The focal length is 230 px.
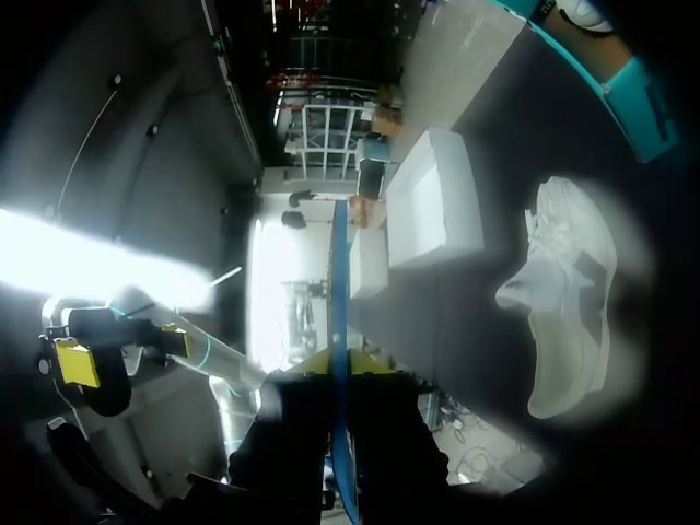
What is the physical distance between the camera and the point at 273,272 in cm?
457.8

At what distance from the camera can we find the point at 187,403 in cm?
261.9

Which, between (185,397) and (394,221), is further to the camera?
(185,397)

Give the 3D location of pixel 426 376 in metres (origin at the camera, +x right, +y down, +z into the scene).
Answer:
(0.263, 0.358, 0.637)

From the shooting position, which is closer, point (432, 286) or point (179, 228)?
point (432, 286)

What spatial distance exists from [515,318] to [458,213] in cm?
23.0

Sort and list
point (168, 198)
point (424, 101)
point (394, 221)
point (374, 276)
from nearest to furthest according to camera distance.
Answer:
point (394, 221), point (374, 276), point (424, 101), point (168, 198)

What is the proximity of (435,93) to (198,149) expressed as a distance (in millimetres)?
3413

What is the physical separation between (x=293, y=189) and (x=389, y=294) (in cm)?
432.4

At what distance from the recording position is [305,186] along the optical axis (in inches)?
189.57

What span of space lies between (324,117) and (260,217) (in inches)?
98.78

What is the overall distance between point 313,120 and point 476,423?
468.8 centimetres

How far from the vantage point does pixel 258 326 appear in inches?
175.40

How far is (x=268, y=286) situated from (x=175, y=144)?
320.6cm

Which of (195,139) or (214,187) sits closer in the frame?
(195,139)

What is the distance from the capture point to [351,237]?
4.720m

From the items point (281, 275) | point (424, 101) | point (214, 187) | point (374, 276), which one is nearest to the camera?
point (374, 276)

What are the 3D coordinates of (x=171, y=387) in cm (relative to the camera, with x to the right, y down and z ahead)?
(-221.4, 159.6, 203.6)

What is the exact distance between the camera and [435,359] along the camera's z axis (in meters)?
0.595

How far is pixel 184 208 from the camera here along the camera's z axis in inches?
112.00

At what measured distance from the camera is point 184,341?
5.99 inches

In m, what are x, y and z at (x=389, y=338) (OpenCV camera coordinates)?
(0.222, 0.354, 1.041)

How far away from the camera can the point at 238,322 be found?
4.442 metres
